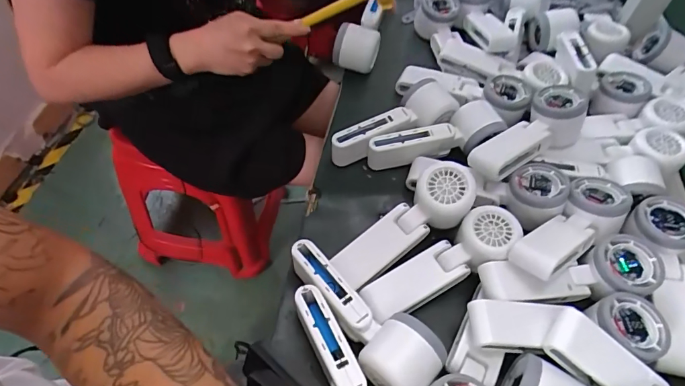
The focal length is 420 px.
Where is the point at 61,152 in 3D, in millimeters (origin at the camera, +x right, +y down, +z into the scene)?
(-832, -118, 1253)

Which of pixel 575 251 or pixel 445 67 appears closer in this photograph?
pixel 575 251

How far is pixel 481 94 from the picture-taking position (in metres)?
0.530

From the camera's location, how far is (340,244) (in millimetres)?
418

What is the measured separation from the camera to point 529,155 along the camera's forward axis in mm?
468

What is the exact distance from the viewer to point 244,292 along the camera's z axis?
1.211 m

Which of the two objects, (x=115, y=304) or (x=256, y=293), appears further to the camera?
(x=256, y=293)

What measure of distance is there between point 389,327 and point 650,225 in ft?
0.920

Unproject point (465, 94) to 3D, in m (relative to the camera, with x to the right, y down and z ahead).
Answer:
(0.160, -0.127, 0.547)

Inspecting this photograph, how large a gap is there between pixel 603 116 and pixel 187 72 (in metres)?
0.534

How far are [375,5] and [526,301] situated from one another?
415 mm

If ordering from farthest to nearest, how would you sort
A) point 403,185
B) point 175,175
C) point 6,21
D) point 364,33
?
1. point 6,21
2. point 175,175
3. point 364,33
4. point 403,185

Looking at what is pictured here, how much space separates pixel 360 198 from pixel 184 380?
260 mm

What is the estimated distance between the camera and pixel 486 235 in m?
0.405

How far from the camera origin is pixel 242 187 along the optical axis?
0.794 m

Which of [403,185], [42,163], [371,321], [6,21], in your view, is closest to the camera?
[371,321]

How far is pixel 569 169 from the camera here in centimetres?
46.9

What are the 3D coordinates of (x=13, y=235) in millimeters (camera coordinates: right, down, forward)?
(-228, 29, 292)

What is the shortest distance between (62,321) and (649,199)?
0.538 m

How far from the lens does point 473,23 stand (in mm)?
583

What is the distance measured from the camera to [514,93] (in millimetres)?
525

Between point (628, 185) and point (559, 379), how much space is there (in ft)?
0.748

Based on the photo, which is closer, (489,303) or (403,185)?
(489,303)
